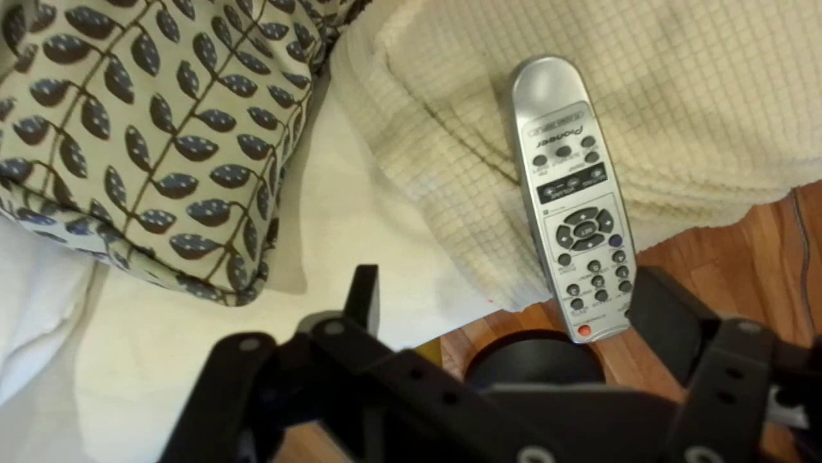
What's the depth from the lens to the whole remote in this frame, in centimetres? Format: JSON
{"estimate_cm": 23.9}
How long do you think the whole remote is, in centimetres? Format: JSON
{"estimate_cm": 15.9}
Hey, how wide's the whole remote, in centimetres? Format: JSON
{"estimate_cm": 4.6}
